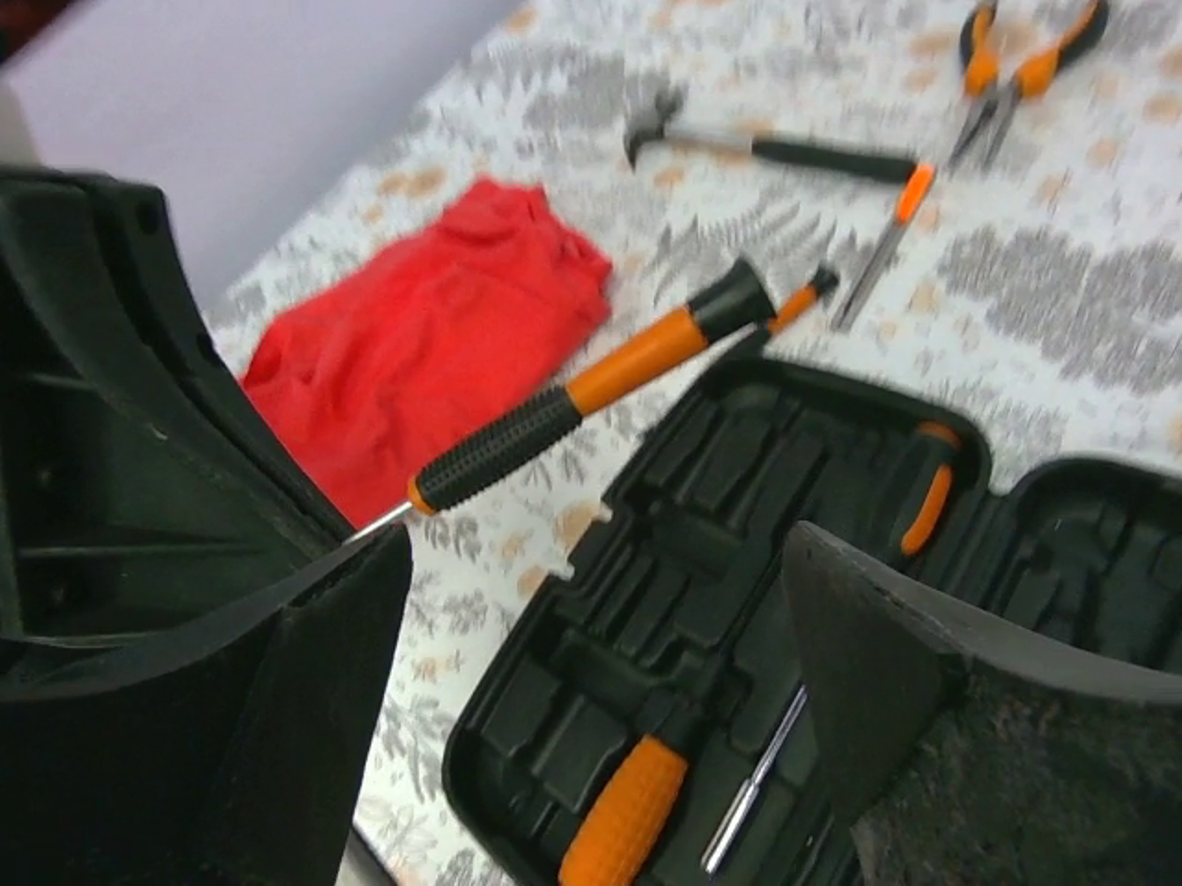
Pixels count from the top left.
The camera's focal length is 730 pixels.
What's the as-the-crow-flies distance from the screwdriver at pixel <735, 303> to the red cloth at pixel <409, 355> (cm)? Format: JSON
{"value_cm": 34.3}

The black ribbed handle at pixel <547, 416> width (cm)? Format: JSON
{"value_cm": 1.2}

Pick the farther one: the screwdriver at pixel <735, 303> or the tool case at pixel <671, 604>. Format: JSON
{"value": "tool case"}

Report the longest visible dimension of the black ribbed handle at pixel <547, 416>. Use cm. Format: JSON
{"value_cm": 4.2}

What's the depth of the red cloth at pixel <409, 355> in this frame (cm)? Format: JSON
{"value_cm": 45.8}

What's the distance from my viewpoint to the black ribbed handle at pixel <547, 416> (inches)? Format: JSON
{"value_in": 6.3}

